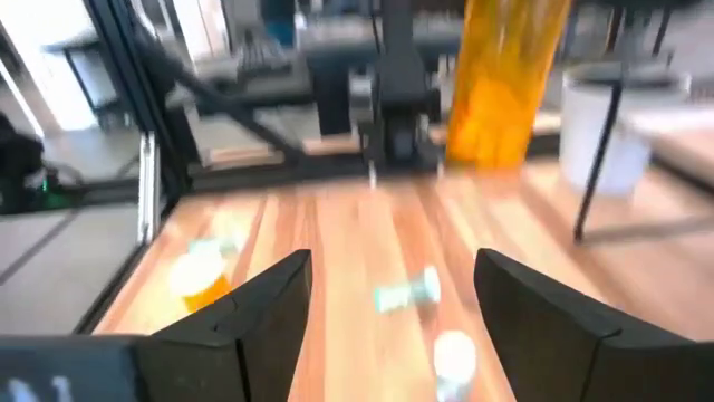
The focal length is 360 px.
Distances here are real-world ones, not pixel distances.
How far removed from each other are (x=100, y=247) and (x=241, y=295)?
20.79 inches

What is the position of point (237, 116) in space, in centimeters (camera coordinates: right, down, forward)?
(-18.1, -12.6, 52.3)

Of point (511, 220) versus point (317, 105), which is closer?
point (511, 220)

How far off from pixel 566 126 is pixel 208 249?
494 mm

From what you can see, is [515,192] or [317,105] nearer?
[515,192]

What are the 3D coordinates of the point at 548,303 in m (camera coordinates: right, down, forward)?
(0.037, 0.020, 0.070)

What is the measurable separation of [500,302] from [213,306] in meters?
0.066

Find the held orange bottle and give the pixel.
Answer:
(508, 77)

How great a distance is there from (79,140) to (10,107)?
0.647 m

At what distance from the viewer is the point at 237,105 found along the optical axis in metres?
0.522

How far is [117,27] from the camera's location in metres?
0.444

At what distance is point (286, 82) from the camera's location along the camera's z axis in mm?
933

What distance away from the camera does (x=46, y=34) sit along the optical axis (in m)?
3.178

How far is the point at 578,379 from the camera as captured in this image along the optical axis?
2.46 inches

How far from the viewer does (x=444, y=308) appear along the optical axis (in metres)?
0.346

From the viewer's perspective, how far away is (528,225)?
17.50 inches

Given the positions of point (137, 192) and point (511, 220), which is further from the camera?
point (137, 192)

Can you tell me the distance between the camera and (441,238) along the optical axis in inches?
17.23
